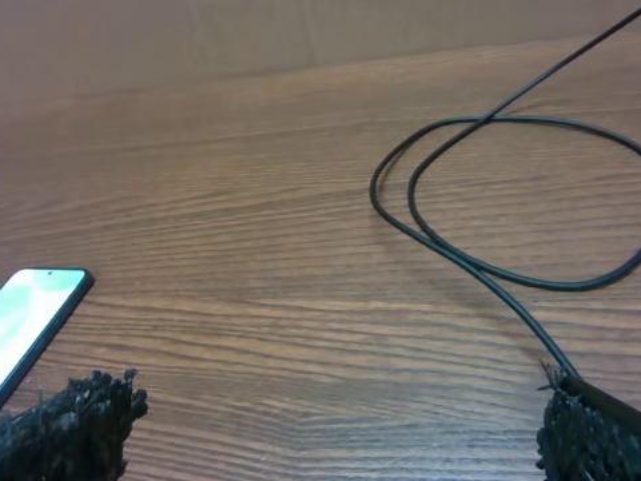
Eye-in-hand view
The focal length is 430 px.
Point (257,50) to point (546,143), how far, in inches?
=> Best guess: 15.3 inches.
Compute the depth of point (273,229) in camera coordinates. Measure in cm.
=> Somewhere near 34.4 centimeters.
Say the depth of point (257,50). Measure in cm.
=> Roughly 56.8 centimeters.
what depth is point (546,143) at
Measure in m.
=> Somewhere near 0.346 meters.
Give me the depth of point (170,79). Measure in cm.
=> Looks like 62.3 centimeters.
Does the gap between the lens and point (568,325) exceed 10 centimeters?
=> yes
